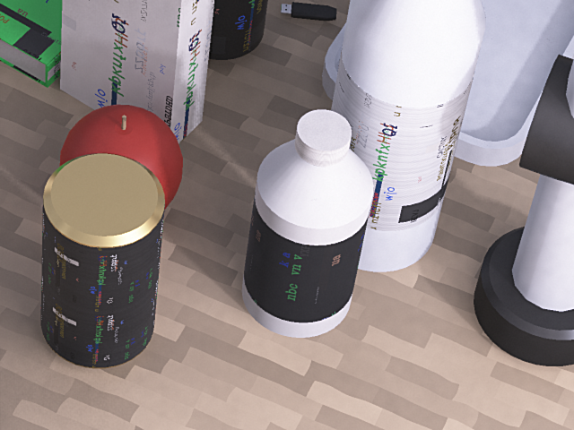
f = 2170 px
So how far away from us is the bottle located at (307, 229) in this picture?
3.9ft.
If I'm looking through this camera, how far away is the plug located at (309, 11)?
4.7ft.
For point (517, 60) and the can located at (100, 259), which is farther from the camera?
Point (517, 60).
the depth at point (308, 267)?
4.0ft.
